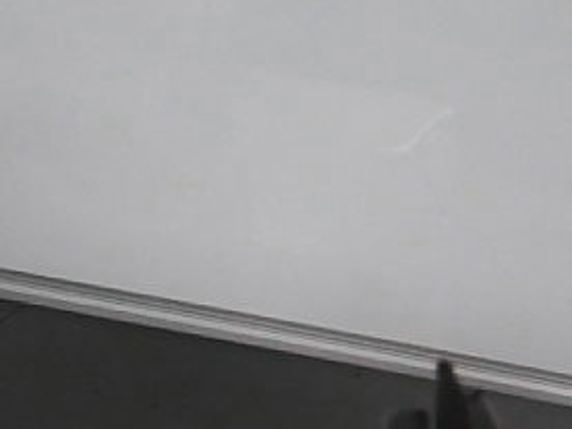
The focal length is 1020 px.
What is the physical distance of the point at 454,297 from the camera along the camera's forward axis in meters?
0.440

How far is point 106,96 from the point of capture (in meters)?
0.431

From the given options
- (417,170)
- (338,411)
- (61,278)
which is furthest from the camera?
(338,411)

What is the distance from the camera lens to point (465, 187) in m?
0.406

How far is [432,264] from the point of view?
0.433 m

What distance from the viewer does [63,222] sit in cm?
47.6

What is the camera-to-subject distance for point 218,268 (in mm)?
468

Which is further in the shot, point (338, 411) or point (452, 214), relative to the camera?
point (338, 411)

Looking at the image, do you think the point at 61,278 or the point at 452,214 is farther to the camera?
the point at 61,278

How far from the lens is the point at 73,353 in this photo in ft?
3.989

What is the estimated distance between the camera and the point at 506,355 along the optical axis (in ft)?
1.475

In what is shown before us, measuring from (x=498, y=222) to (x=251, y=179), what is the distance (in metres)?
0.105

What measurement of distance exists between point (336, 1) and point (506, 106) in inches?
2.95

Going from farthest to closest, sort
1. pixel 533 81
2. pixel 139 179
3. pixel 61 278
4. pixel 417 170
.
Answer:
1. pixel 61 278
2. pixel 139 179
3. pixel 417 170
4. pixel 533 81

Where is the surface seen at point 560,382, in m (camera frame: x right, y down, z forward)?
(0.123, 0.076, 0.450)

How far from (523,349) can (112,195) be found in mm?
193

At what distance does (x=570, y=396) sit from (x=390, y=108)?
0.157m

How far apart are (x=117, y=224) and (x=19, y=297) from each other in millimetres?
69

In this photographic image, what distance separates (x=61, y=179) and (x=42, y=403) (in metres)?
0.788

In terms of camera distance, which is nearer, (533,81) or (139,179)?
(533,81)

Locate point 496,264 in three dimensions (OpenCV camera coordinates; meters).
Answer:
(0.088, 0.021, 0.424)

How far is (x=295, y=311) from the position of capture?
0.470 m

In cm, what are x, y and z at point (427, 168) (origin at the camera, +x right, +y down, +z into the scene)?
(5.7, -1.8, 40.7)
